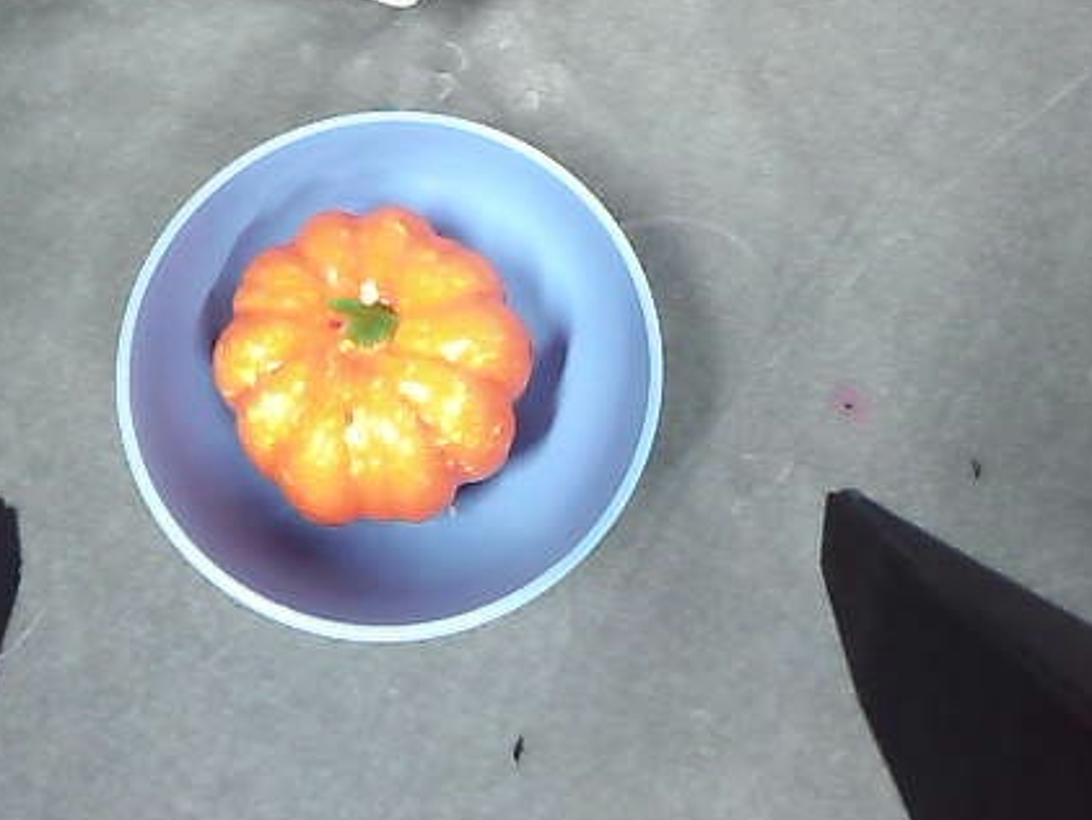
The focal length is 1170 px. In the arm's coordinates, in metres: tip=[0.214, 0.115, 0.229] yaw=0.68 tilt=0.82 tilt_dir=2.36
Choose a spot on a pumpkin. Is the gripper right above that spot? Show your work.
Pumpkin: at (369, 364)
Spot straight below the gripper: (500, 704)
Error right in the picture ≈ -0.028 m
Error up in the picture ≈ 0.072 m
Picture right, in the arm's axes = (cos(yaw), sin(yaw)) = (cos(0.68), sin(0.68)) = (0.778, 0.629)
Picture up, in the arm's axes = (-sin(yaw), cos(yaw)) = (-0.629, 0.778)
Move = error right × picture right + error up × picture up = -0.028 × (0.778, 0.629) + 0.072 × (-0.629, 0.778) = (-0.067, 0.038) m
Target = tip + move = (0.214, 0.115) + (-0.067, 0.038) = (0.147, 0.153) m
Distance to move = √((-0.067)² + 0.038²) = 0.077 m
Lined up (within 0.02 m)? 0.077 ≥ 0.02, so no
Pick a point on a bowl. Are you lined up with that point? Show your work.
Bowl: at (595, 416)
Spot straight below the gripper: (500, 704)
Error right in the picture ≈ 0.028 m
Error up in the picture ≈ 0.069 m
Picture right, in the arm's axes = (cos(yaw), sin(yaw)) = (cos(0.68), sin(0.68)) = (0.778, 0.629)
Picture up, in the arm's axes = (-sin(yaw), cos(yaw)) = (-0.629, 0.778)
Move = error right × picture right + error up × picture up = 0.028 × (0.778, 0.629) + 0.069 × (-0.629, 0.778) = (-0.022, 0.071) m
Target = tip + move = (0.214, 0.115) + (-0.022, 0.071) = (0.192, 0.186) m
Distance to move = √((-0.022)² + 0.071²) = 0.074 m
Lined up (within 0.02 m)? 0.074 ≥ 0.02, so no
